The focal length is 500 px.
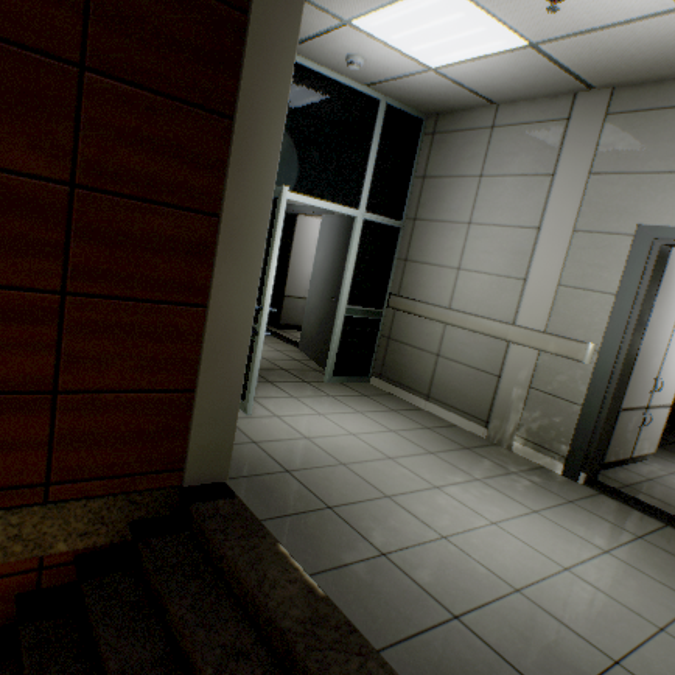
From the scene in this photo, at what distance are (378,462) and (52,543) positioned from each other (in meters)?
2.30

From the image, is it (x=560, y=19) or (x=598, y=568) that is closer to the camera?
(x=598, y=568)

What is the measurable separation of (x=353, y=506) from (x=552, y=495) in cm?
181

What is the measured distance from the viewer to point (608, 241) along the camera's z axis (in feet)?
14.2

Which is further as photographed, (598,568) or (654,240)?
(654,240)

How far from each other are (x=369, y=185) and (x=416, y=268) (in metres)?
1.10

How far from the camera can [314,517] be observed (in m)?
2.91

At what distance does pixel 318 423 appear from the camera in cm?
453

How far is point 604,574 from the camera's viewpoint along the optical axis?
116 inches

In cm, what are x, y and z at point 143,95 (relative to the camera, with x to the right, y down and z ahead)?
(-92, -114, 235)

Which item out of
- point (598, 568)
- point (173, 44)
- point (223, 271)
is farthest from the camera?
point (598, 568)

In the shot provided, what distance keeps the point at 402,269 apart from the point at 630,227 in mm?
2537

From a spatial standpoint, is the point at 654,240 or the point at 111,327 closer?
the point at 111,327

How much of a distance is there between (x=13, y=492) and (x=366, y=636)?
1843 mm

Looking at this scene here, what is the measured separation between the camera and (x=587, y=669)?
7.01 feet

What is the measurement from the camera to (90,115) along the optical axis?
2.24 m

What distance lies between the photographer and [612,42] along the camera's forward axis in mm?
3641

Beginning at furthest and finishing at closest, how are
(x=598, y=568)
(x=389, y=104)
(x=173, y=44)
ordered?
(x=389, y=104) > (x=598, y=568) > (x=173, y=44)

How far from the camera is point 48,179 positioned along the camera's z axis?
7.19ft

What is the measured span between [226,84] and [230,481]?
2286 mm

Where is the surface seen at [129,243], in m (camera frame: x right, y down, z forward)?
(-1.05, -0.47, 2.46)

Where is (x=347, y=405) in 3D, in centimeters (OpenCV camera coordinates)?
(9, 73, 530)

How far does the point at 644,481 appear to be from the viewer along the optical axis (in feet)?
15.7
